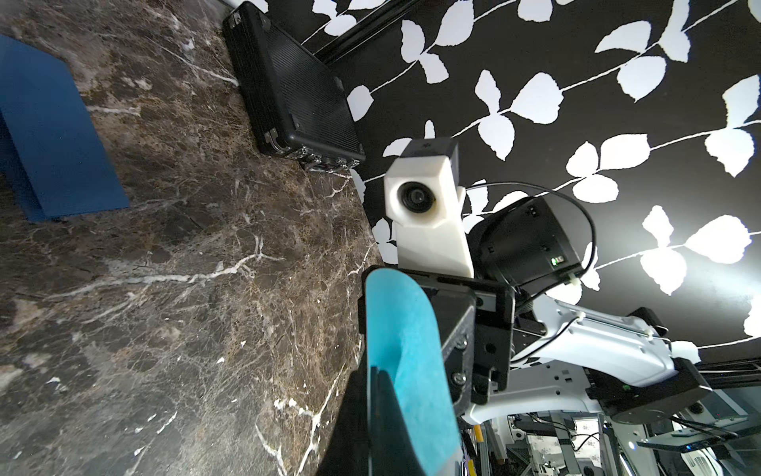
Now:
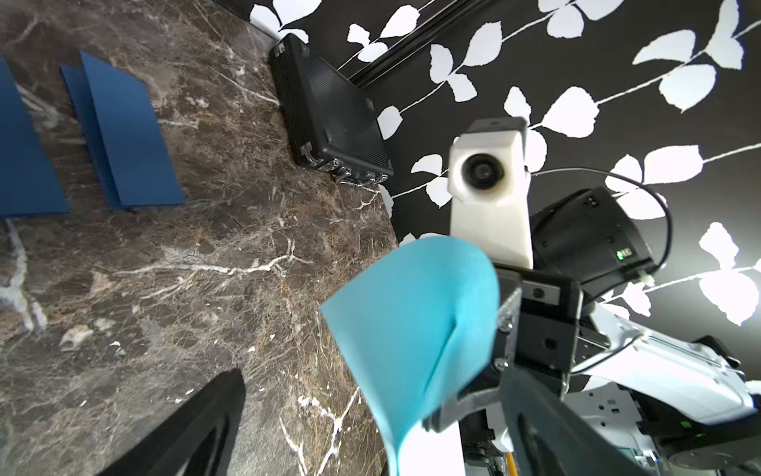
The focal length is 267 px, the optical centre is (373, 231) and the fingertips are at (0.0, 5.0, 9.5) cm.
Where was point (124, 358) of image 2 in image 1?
[66, 395]
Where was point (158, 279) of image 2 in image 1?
[103, 299]
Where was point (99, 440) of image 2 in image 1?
out of view
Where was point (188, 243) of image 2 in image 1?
[138, 253]
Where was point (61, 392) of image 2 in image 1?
out of view
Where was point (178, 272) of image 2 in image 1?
[127, 287]
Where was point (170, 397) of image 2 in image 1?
[128, 427]
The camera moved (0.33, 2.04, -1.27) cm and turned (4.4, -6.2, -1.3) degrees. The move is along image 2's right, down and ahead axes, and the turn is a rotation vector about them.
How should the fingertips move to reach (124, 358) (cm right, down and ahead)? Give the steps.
Same point in image 1: (66, 395)
Lens distortion: small
Without the rotation = (66, 395) rotated by (-4.4, 6.2, 1.3) degrees = (110, 398)
Parallax in y = 398 − 358 = 40 px
Pixels from centre = 398 − 231 = 167 px
Depth = (focal length × move down − pixels from centre × move ahead) ÷ parallax = (267 × 2.04 − 167 × (-1.27)) ÷ 40 = (544.68 − (-212.09)) ÷ 40 = 756.77 ÷ 40 = 18.9 cm
Right of the camera ≈ -17.7 cm
Down from the camera ≈ 8.5 cm
Offset = (right, down, depth) − fingertips = (-17.7, 8.5, 18.9) − (0.0, 5.0, 9.5) = (-17.7, 3.5, 9.4) cm
Between the fingers? no
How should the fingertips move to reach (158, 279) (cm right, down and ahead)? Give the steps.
Same point in image 1: (103, 299)
Lens distortion: small
Without the rotation = (103, 299) rotated by (-4.4, 6.2, 1.3) degrees = (150, 308)
Parallax in y = 308 − 279 = 29 px
Pixels from centre = 308 − 231 = 77 px
Depth = (focal length × move down − pixels from centre × move ahead) ÷ parallax = (267 × 2.04 − 77 × (-1.27)) ÷ 29 = (544.68 − (-97.79)) ÷ 29 = 642.47 ÷ 29 = 22.2 cm
Right of the camera ≈ -17.9 cm
Down from the camera ≈ 3.8 cm
Offset = (right, down, depth) − fingertips = (-17.9, 3.8, 22.2) − (0.0, 5.0, 9.5) = (-17.9, -1.2, 12.7) cm
Between the fingers? no
